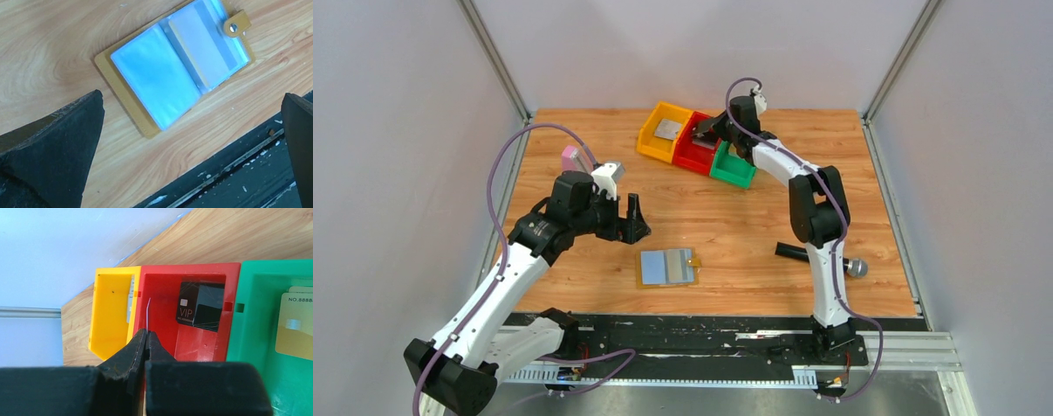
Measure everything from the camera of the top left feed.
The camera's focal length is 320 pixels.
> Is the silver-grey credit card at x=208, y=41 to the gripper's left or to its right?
right
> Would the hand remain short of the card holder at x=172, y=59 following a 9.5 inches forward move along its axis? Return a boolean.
False
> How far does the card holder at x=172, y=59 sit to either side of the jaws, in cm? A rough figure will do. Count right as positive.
-2
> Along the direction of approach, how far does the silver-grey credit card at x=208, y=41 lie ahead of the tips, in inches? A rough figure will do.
6
